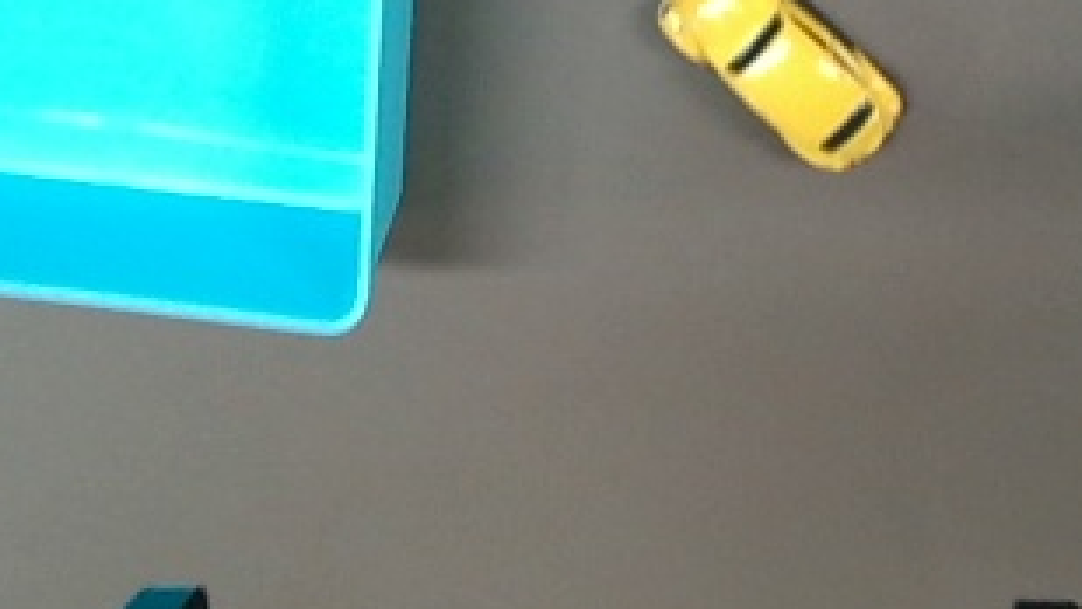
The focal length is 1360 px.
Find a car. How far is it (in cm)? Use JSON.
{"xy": [782, 54], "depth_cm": 52.6}
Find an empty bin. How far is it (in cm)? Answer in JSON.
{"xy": [26, 260], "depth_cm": 50.4}
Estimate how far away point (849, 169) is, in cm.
57.4
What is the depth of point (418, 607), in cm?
63.5
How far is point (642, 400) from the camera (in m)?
0.605
